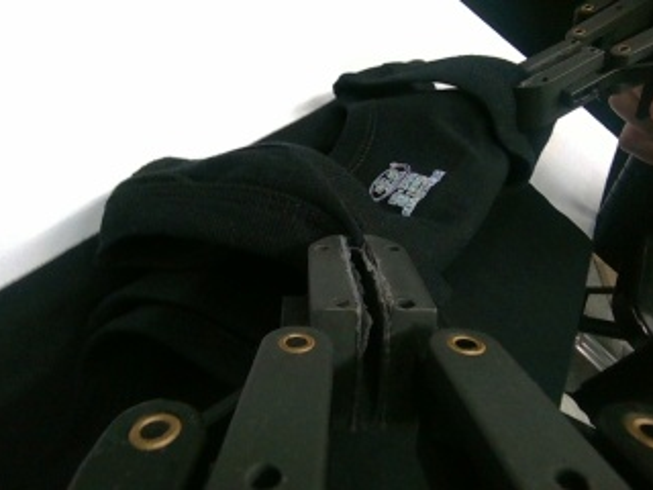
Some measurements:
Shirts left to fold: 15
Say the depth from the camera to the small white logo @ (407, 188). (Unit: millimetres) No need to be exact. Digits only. 182
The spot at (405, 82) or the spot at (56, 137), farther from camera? spot at (405, 82)
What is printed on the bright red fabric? The fabric is black, with a pale logo.
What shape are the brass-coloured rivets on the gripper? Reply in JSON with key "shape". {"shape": "round"}
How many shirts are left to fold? 15 shirts
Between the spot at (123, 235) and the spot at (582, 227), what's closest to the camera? spot at (123, 235)
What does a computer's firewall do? It filters network traffic to block unwanted connections.
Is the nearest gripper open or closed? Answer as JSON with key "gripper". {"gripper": "closed"}
